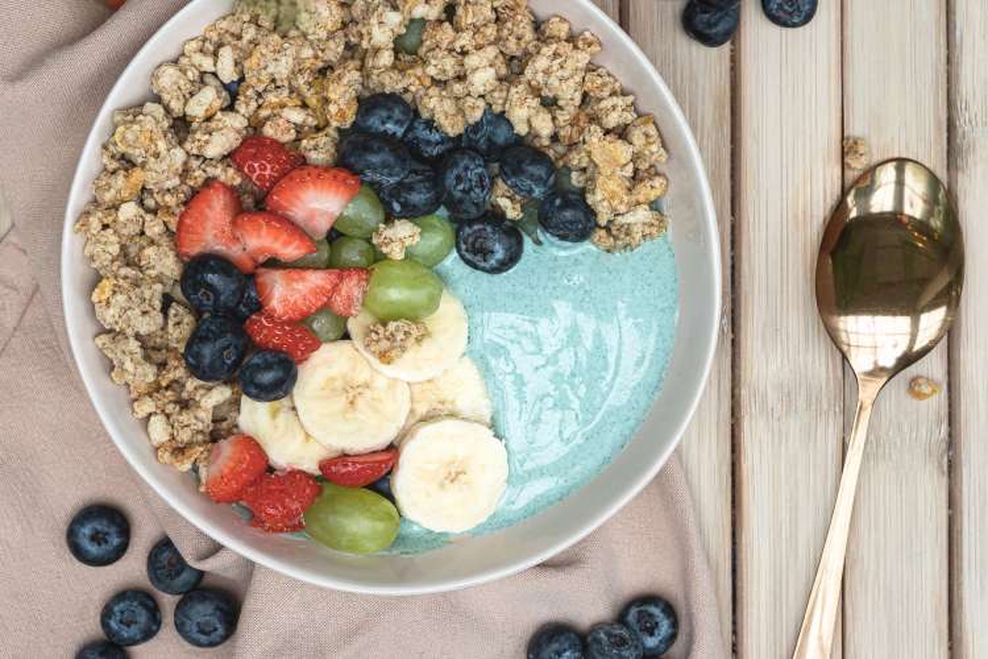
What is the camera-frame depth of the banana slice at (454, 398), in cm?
60.9
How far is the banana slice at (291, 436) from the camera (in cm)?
60.2
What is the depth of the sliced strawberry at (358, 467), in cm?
59.9
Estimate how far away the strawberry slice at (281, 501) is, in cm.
59.8
